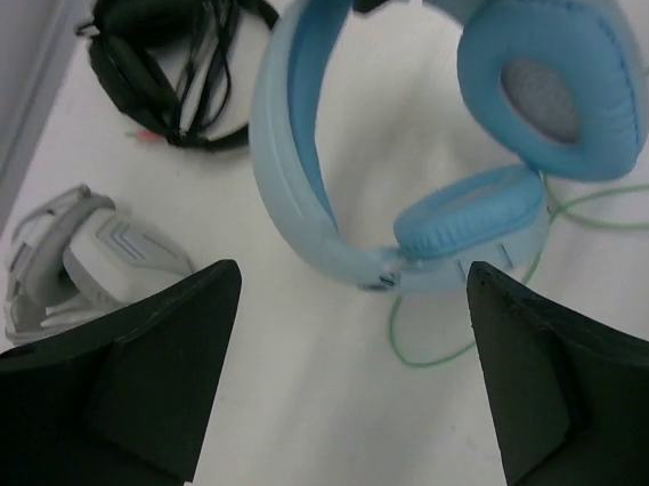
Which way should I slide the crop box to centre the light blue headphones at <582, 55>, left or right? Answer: Right.
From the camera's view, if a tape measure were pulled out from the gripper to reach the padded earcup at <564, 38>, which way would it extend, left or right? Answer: Right.
